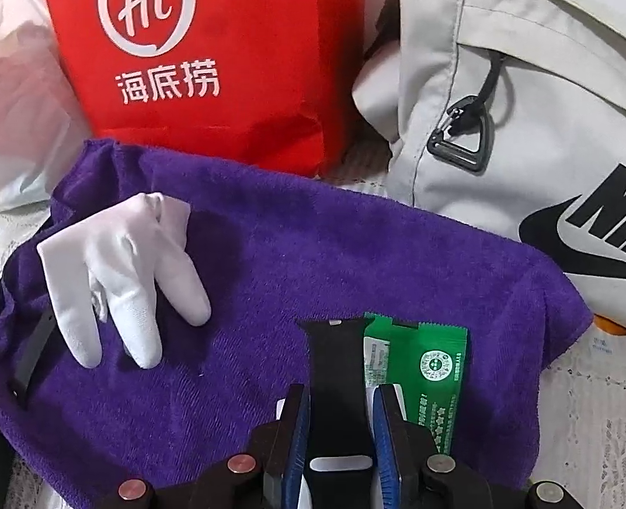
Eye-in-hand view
Query: How far off is point <574, 448> from point <360, 177>?
A) 12.7 cm
B) 43.3 cm
C) 23.5 cm
D) 6.9 cm
Result: C) 23.5 cm
Query: Is point <317, 6> nearer to the camera than point <360, 177>, or the other way round?
A) point <317, 6>
B) point <360, 177>
Result: A) point <317, 6>
Query: Estimate depth: point <324, 340>.
A) 9.0 cm
B) 13.8 cm
Result: B) 13.8 cm
Query: Say how far point <317, 6> is from point <208, 460>.
A) 23.7 cm
B) 48.5 cm
Result: A) 23.7 cm
Query: Depth reading at point <208, 460>?
A) 14.0 cm
B) 8.8 cm
C) 5.5 cm
Result: A) 14.0 cm
Query: Using depth, how far is point <324, 340> from point <333, 365>?
Result: 1.1 cm
Query: Could you estimate how far point <574, 448> is from the camera?
A) 6.6 cm
B) 12.9 cm
C) 3.4 cm
Result: B) 12.9 cm
Query: what depth is point <477, 142> at
A) 16.3 cm
B) 7.8 cm
C) 34.4 cm
D) 3.7 cm
Result: A) 16.3 cm
